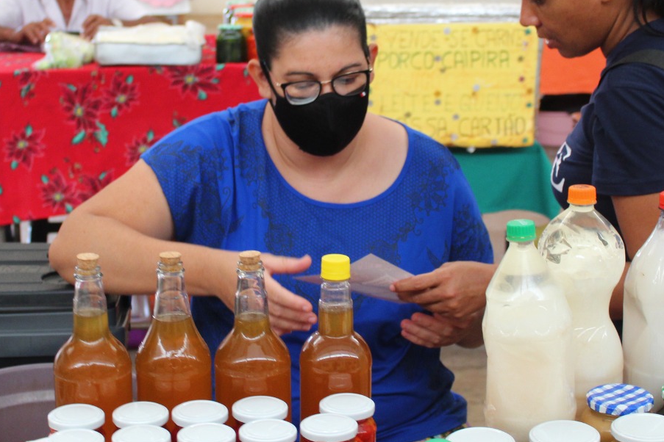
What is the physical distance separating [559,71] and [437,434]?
298 cm

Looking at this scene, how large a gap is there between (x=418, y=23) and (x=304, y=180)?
2.11 metres

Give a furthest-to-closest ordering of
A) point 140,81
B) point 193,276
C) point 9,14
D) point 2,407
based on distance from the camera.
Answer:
point 9,14 → point 140,81 → point 2,407 → point 193,276

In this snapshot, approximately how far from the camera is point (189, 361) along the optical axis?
1.36 m

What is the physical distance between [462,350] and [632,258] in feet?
7.71

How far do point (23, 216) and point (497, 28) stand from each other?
6.25 feet

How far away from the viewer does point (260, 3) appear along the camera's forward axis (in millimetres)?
1895

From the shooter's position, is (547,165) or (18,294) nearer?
(18,294)

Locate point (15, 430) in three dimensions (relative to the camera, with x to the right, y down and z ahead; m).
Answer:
(-0.63, 0.41, 2.09)

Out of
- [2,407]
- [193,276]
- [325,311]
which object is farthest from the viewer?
[2,407]

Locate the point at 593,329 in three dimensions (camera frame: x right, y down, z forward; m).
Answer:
(0.34, 0.14, 1.41)

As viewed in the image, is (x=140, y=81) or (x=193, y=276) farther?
(x=140, y=81)

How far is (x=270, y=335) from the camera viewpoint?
4.47ft

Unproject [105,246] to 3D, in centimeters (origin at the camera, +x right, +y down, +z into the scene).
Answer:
(-40, 4, 184)

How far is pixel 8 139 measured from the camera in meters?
3.84

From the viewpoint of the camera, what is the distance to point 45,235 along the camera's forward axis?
4255 millimetres

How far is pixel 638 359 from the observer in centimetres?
147

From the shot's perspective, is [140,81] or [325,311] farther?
[140,81]

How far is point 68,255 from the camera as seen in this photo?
1.94m

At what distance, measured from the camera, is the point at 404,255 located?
1.94m

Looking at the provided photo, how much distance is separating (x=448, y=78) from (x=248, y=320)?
9.09 ft

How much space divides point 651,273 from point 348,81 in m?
0.66

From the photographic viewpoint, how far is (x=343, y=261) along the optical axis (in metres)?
1.33
